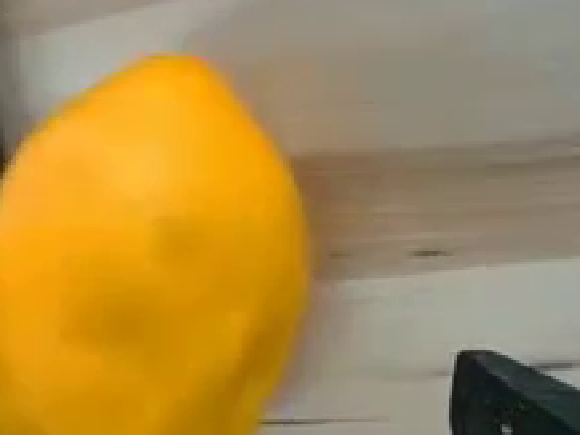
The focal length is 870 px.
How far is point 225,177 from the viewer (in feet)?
0.43

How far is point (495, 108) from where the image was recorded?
15.2 cm

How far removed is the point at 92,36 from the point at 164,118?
0.139 ft

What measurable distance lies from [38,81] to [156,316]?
0.211 feet

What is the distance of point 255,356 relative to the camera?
5.47 inches

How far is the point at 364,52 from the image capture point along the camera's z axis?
154mm

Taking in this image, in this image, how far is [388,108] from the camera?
0.16 m

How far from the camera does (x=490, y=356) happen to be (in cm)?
10.8

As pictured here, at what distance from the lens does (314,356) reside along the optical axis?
0.560 ft

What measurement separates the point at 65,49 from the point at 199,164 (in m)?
0.05

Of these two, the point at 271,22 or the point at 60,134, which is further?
the point at 271,22

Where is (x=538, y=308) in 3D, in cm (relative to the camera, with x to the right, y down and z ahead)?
(4.2, 1.6, 16.0)

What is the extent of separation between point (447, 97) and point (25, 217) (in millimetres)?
74

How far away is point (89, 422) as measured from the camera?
13.0 cm

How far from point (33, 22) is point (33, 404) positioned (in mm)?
77

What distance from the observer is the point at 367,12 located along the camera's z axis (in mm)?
152

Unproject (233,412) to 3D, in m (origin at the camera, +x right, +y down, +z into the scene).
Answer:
(-0.009, 0.031, 0.139)

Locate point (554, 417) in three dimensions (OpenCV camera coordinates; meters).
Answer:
(0.025, 0.020, 0.089)

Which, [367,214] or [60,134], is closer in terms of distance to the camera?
[60,134]

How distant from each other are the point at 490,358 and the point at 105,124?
0.06 m
